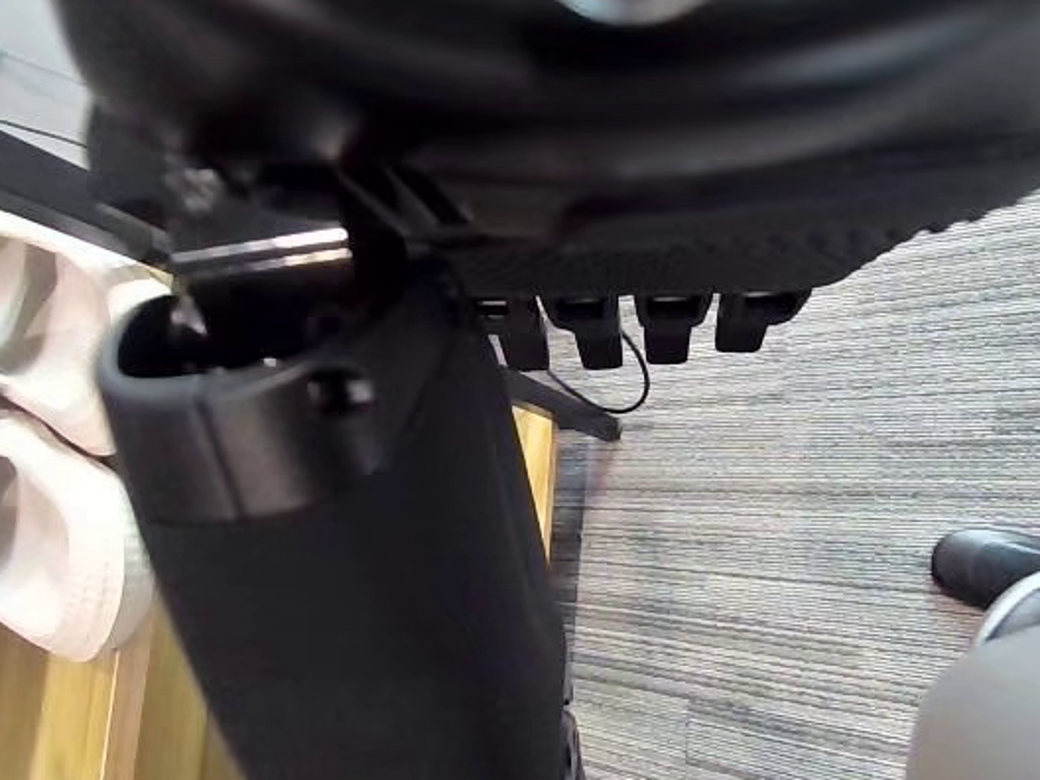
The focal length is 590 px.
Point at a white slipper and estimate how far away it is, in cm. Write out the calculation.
Position in the image: (54, 566)
Opposite edges: (57, 440), (57, 652)
Size in pixels = 652 - 440 = 212 px
Actual size ≈ 9.8 cm
Depth = focal length · actual size / size in pixels = 590 · 9.8 / 212 = 27.3 cm
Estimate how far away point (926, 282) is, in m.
0.555
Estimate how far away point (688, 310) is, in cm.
10.4
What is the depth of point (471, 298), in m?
0.068
